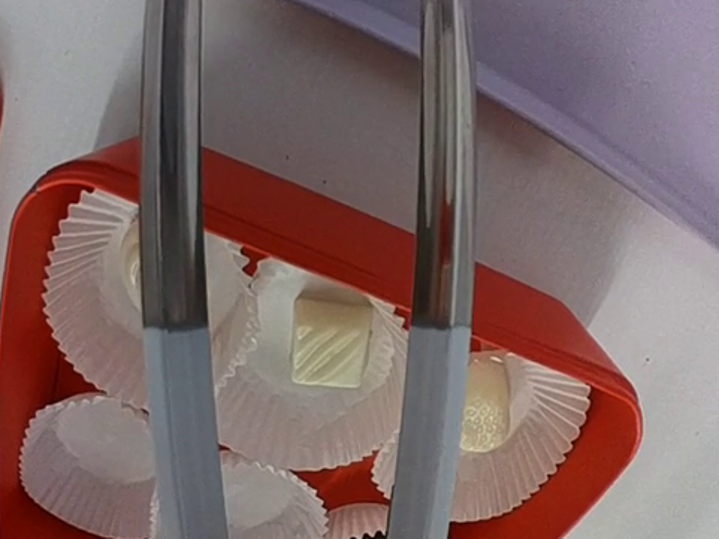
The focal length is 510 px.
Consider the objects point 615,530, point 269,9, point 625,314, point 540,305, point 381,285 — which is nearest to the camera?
point 381,285

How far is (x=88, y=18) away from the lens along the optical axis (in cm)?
13.5

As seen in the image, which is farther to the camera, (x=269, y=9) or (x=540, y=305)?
(x=540, y=305)

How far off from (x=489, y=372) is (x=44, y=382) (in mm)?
161

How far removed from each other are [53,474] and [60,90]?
159 millimetres

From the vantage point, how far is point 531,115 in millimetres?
148

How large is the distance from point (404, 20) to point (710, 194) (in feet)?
0.43

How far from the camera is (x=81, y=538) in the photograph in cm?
18.5

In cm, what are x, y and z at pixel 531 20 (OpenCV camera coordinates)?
(5.5, -7.7, 14.2)

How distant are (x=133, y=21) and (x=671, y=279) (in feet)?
0.70

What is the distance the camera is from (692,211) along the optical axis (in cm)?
16.7

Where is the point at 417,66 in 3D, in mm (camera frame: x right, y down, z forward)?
(19, -62, 148)

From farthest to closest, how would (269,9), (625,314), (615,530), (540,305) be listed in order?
(615,530)
(625,314)
(540,305)
(269,9)

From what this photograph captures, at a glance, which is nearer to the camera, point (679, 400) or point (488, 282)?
point (488, 282)

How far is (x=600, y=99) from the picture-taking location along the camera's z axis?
151mm

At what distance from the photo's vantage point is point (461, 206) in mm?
57

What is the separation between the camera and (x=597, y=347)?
0.14 meters

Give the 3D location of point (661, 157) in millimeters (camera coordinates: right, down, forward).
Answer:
(108, -39, 159)

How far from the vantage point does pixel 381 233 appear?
0.15m

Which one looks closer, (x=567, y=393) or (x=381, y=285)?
(x=381, y=285)

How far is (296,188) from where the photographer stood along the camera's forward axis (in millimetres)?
155

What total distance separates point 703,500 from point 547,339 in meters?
0.22

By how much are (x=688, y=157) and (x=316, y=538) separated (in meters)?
0.20
